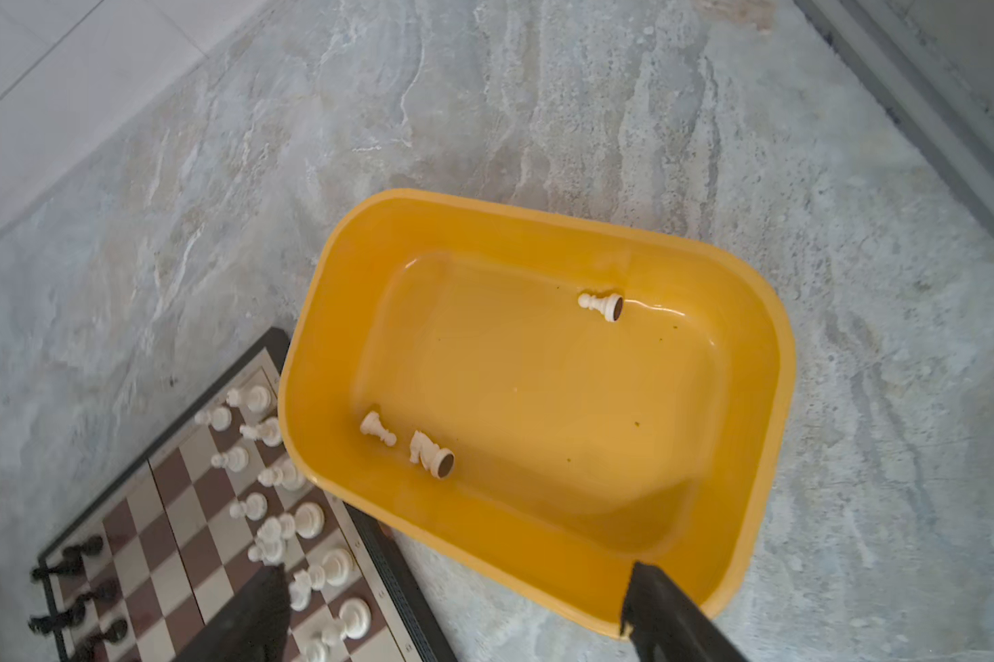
To bring the board at pixel 181,528 to the yellow tub at pixel 532,221, should the robot move it toward the left or the right side of the image?
1. left
2. right
2
Would a 20 in advance of the gripper push its fingertips past the spot where they're even with the board at pixel 181,528?
1. No
2. Yes
2
Which vertical direction in the image is the board at pixel 181,528 from the yellow tub at pixel 532,221? Select up or down.
1. up
2. down
2
